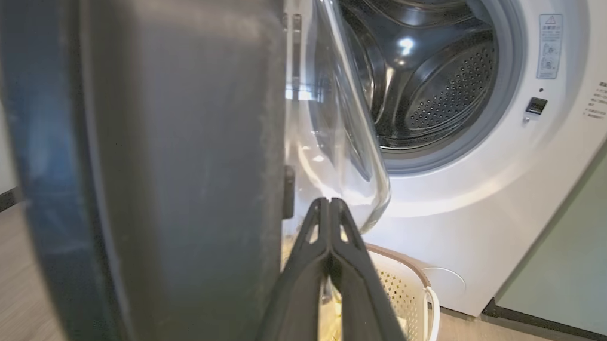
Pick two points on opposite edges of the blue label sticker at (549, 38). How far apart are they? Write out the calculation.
Actual span: about 7.9 cm
Edges: (548, 78), (551, 14)
Span in the image = sqrt((551 - 548)^2 + (78 - 14)^2) = 64 px
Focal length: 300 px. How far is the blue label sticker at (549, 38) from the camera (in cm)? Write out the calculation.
Distance from the camera = focal length * actual span / span in the image = 300 * 7.9 / 64 = 37.0 cm
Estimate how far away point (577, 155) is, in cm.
40.5
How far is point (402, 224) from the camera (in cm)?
56.0
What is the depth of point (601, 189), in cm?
41.9
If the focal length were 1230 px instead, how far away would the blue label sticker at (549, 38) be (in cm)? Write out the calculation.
Distance from the camera = focal length * actual span / span in the image = 1230 * 7.9 / 64 = 151.8 cm
